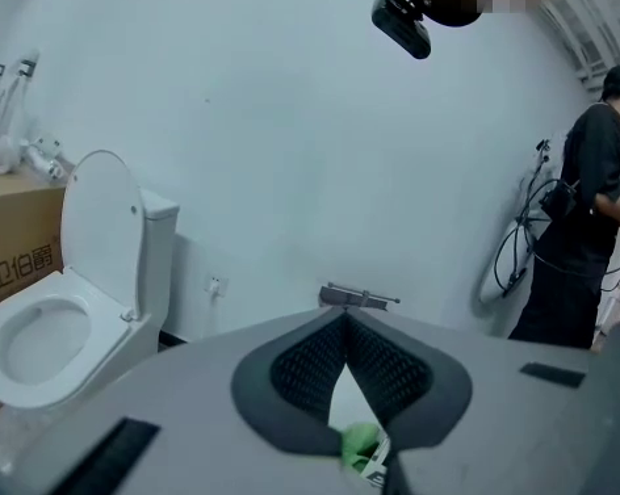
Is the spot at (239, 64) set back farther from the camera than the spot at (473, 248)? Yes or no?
no
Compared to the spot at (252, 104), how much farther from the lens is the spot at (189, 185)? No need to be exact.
4 inches
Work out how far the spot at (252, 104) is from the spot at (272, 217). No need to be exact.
15 inches
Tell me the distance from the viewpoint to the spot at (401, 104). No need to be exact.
20 inches
